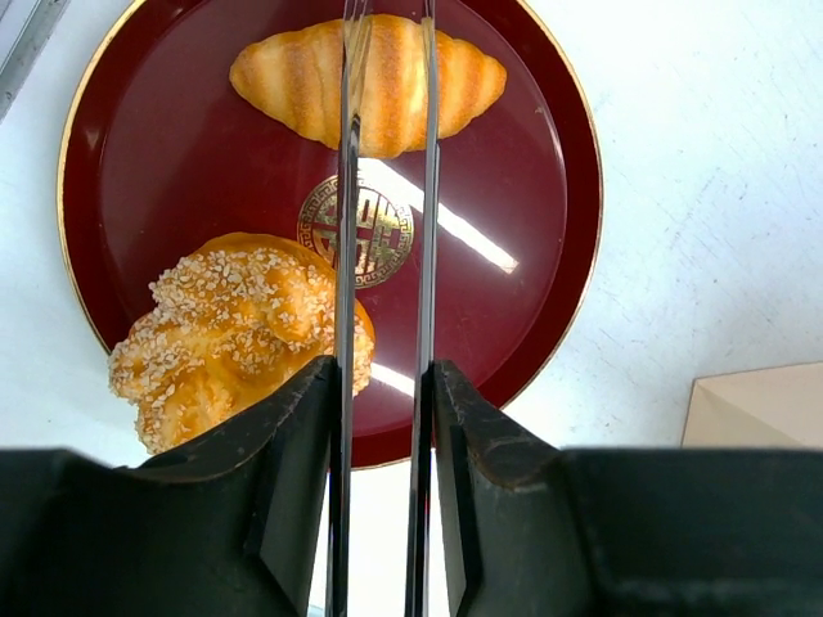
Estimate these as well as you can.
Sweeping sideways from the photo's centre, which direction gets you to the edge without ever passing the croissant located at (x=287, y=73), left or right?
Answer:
Right
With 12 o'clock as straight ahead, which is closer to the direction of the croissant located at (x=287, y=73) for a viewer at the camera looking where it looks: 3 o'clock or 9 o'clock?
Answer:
9 o'clock
